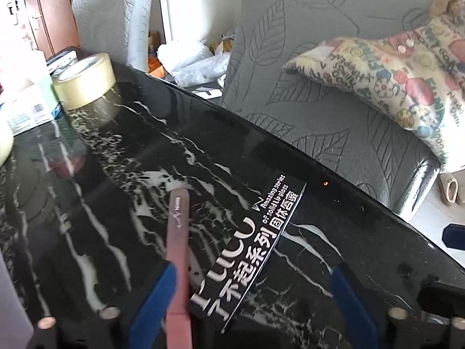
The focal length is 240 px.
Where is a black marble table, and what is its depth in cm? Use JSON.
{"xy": [127, 153], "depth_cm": 21.7}
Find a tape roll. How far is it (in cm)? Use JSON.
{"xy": [83, 83], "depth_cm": 25.5}
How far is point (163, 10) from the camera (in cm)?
129.5
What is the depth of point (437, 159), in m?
0.249
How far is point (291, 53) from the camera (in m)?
0.327
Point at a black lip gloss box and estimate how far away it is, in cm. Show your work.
Position in the image: (252, 252)
Opposite edges: (231, 237), (267, 259)
Size in the image = sqrt((267 - 231)^2 + (259 - 237)^2) = 42 px
Real size ≈ 2.6 cm
Distance = focal length * real size / size in the image = 240 * 2.6 / 42 = 14.9 cm
